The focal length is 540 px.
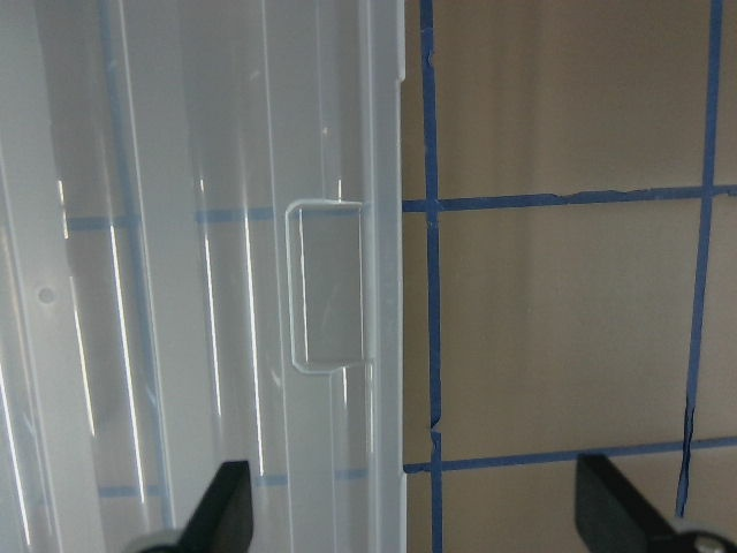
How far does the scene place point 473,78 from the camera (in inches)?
16.73

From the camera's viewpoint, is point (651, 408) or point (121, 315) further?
point (651, 408)

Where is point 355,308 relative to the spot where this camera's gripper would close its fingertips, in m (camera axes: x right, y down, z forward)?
(-0.025, -0.031, 0.296)

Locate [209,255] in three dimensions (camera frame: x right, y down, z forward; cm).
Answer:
(-13.2, -1.7, 43.7)

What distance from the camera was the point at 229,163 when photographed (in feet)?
1.392

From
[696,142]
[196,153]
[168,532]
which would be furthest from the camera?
[168,532]

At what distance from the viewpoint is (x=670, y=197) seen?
456mm

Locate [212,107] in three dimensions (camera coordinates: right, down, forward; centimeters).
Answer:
(-12.3, -13.1, 41.5)

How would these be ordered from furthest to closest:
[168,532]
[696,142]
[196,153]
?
1. [168,532]
2. [696,142]
3. [196,153]

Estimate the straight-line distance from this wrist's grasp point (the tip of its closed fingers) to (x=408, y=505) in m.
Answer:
0.375

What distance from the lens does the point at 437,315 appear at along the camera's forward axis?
1.517 ft

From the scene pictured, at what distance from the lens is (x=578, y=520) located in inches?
5.68

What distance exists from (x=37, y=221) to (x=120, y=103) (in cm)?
11.5

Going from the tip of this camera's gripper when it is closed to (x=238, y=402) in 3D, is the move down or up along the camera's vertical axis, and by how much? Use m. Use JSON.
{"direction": "down", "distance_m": 0.052}

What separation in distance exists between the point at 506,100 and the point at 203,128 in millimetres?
241

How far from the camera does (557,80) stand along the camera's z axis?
43.0cm

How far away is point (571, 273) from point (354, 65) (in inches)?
9.90

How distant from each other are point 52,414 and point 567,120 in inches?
19.49

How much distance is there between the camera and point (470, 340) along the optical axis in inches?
18.48

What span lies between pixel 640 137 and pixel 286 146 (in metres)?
0.292

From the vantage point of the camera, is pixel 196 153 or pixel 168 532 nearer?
pixel 196 153

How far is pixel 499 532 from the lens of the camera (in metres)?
0.512

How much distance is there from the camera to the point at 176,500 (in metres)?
0.479

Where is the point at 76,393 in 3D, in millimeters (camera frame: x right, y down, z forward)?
(-249, 99, 451)

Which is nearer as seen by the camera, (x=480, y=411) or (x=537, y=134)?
(x=537, y=134)

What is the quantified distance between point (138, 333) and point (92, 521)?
183 mm

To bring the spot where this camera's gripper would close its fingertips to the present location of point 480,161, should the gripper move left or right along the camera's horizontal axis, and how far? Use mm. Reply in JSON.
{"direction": "right", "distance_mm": 78}
